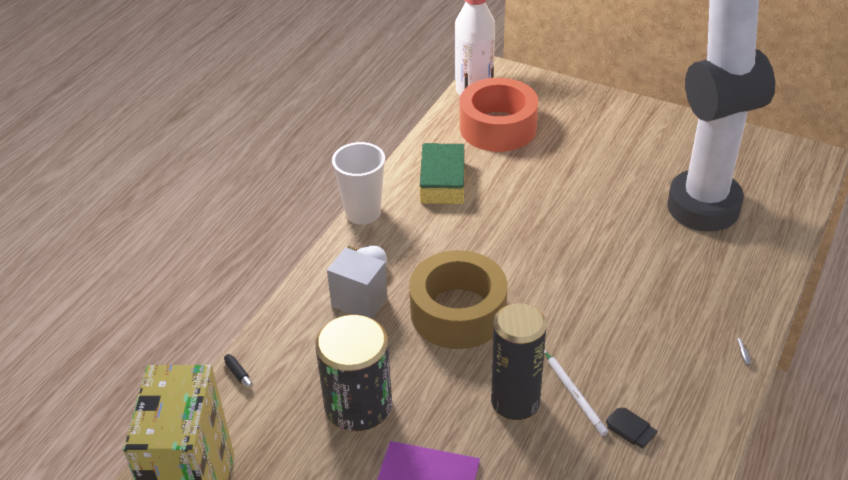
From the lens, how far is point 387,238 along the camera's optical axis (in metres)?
1.336

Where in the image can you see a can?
(517, 361)

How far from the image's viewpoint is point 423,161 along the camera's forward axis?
139.3 cm

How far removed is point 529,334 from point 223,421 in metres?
0.317

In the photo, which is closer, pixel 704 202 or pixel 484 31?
pixel 704 202

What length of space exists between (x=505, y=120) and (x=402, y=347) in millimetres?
391

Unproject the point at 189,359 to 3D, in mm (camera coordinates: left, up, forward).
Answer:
(445, -227, 1990)

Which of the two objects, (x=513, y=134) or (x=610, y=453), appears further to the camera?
(x=513, y=134)

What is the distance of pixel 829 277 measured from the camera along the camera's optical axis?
2.107 metres

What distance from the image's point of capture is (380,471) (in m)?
1.072

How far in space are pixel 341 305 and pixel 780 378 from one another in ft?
3.380

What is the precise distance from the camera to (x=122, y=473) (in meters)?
1.087

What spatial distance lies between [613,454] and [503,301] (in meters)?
0.212

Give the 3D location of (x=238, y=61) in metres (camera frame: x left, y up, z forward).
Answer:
(0.481, 0.463, 2.722)

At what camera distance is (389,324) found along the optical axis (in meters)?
1.229

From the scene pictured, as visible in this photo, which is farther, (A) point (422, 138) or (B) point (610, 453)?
(A) point (422, 138)

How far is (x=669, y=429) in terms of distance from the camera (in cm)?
111.1

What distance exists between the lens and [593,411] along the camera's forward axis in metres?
1.121
